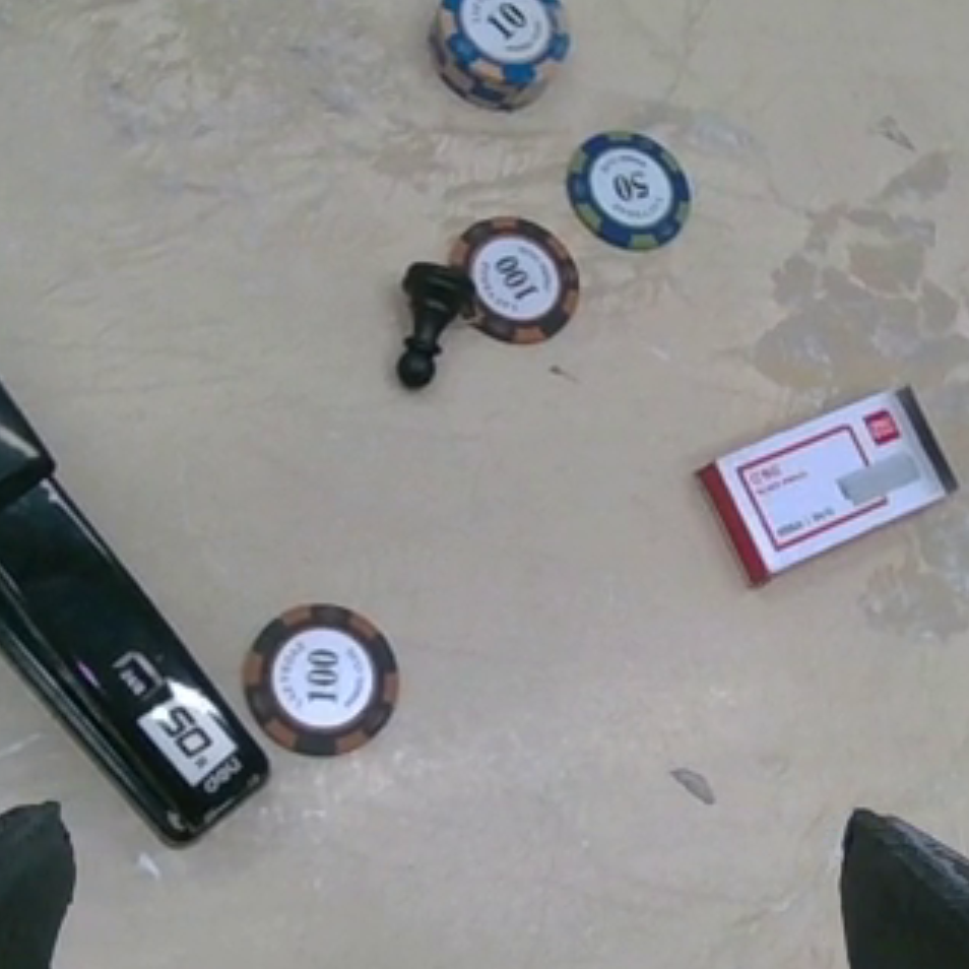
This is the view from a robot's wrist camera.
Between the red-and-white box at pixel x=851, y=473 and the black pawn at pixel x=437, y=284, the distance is 13.3 centimetres.
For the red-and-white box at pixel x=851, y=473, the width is 3.7 centimetres.
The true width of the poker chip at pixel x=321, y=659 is 3.9 centimetres.
